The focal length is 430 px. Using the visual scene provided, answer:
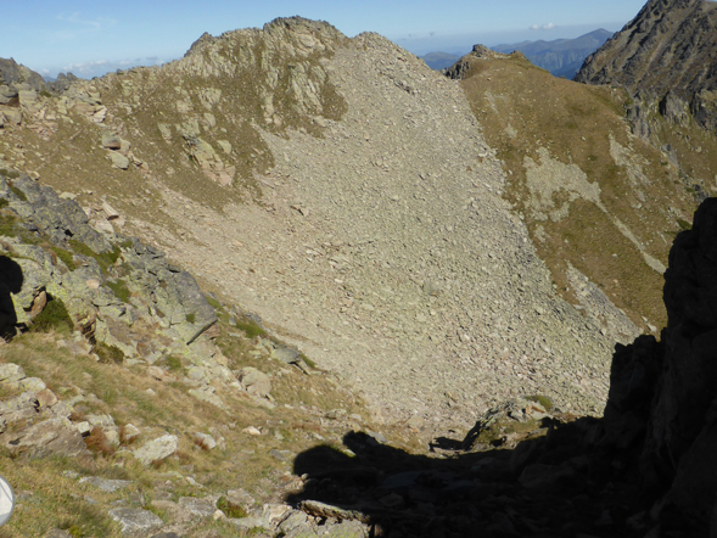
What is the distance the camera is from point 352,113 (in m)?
66.4

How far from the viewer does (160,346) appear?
79.5 ft

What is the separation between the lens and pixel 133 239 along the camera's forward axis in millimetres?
32192

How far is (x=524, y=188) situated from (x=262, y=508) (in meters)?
57.7

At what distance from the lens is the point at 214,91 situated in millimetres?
59845

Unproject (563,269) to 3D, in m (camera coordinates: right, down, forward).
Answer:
(23.98, 0.07, 51.60)

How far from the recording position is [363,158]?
60.6 meters

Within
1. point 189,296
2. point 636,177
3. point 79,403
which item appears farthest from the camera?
point 636,177

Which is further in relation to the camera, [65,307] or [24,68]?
[24,68]

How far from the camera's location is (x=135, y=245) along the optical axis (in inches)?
1229

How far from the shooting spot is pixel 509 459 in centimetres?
2298

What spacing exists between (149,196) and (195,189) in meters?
5.73

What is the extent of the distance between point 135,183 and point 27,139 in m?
10.0

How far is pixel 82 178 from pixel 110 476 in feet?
123

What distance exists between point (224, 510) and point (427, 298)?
33764mm

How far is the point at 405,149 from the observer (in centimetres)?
6319

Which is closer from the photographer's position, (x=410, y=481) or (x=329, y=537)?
(x=329, y=537)

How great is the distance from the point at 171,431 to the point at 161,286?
590 inches

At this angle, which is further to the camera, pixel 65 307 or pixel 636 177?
pixel 636 177

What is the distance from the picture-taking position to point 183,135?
53579mm

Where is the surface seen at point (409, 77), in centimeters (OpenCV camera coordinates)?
(856, -3225, 7329)

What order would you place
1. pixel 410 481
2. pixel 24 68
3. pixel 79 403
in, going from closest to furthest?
pixel 79 403 → pixel 410 481 → pixel 24 68

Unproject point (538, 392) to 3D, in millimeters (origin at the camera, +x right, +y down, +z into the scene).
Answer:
(15220, 10455, 37131)
